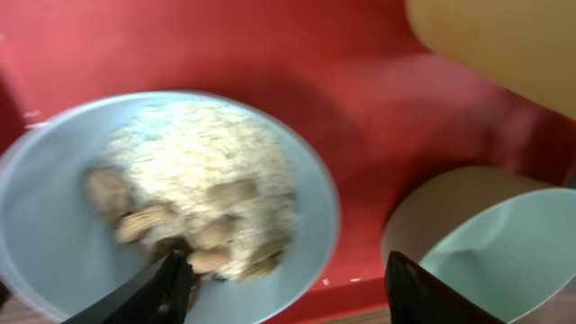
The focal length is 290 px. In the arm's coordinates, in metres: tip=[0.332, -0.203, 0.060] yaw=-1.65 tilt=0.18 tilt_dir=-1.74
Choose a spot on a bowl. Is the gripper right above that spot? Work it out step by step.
Bowl: pixel (67, 265)
Spot straight below the gripper: (269, 193)
Error right in the image ≈ -0.083 m
Error up in the image ≈ -0.016 m
Image right, in the arm's axes = (cos(yaw), sin(yaw)) = (cos(-1.65), sin(-1.65)) = (-0.079, -0.997)
Image up, in the arm's axes = (-sin(yaw), cos(yaw)) = (0.997, -0.079)
Move = error right * image right + error up * image up = -0.083 * (-0.079, -0.997) + (-0.016) * (0.997, -0.079) = (-0.009, 0.084) m
Target = tip + move = (0.332, -0.203) + (-0.009, 0.084) = (0.323, -0.119) m
Length of the move = sqrt((-0.009)^2 + 0.084^2) = 0.084 m
Lined up (within 0.02 m)? 0.084 >= 0.02, so no
